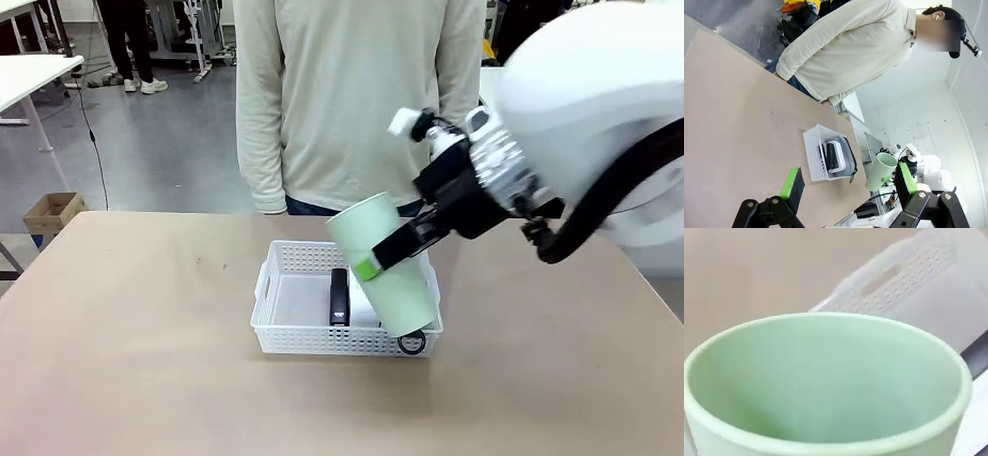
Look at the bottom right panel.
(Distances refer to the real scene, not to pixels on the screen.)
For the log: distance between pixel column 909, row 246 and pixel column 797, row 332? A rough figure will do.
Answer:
The direct distance between pixel column 909, row 246 and pixel column 797, row 332 works out to 26 cm.
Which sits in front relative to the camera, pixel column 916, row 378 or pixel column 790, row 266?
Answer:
Comparing pixel column 916, row 378 with pixel column 790, row 266, the nearer to the camera is pixel column 916, row 378.
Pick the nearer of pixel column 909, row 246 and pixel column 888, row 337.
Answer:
The nearer to the camera, of pixel column 909, row 246 and pixel column 888, row 337, is pixel column 888, row 337.
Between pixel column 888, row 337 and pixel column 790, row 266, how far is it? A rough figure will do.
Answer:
The actual distance between pixel column 790, row 266 and pixel column 888, row 337 is close to 38 cm.
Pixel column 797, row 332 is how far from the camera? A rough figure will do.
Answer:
Judging by eye, pixel column 797, row 332 is 13 cm from the camera.
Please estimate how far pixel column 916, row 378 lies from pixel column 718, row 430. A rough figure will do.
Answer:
In the real scene, pixel column 916, row 378 and pixel column 718, row 430 are separated by 7 cm, point to point.
